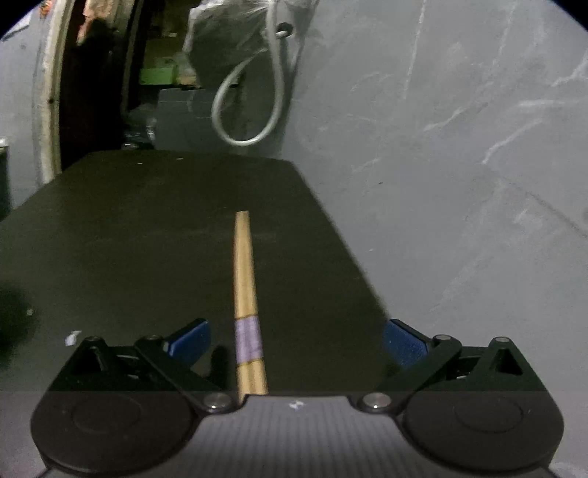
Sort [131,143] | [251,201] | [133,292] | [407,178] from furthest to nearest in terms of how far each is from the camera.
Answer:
[131,143] > [251,201] > [407,178] > [133,292]

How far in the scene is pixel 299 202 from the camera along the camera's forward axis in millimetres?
385

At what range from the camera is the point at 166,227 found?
267 mm

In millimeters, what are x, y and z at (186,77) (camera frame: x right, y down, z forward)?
(-796, -1265, 1526)

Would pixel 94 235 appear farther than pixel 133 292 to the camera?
Yes

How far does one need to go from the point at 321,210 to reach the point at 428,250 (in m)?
0.18

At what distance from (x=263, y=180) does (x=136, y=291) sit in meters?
0.31

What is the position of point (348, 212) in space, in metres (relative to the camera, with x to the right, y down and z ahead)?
(0.068, -0.055, 0.356)

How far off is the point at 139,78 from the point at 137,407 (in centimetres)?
210.4

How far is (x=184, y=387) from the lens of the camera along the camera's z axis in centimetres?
6.2

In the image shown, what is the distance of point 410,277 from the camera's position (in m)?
0.24

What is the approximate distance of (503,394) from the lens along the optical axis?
48 mm

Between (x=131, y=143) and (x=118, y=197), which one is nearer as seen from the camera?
(x=118, y=197)

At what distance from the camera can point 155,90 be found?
1.47 metres

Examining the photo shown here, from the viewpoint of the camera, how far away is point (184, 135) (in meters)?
1.04

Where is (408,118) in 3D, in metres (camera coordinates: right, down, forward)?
(0.115, -0.141, 0.242)

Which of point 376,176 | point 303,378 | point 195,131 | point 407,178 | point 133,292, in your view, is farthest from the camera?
point 195,131

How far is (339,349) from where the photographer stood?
179mm

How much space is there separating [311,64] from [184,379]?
686 mm

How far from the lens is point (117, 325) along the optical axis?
15.2 cm

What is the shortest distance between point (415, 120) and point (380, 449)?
0.28m

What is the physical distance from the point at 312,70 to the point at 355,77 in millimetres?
252

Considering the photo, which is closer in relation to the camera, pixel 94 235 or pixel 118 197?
pixel 94 235
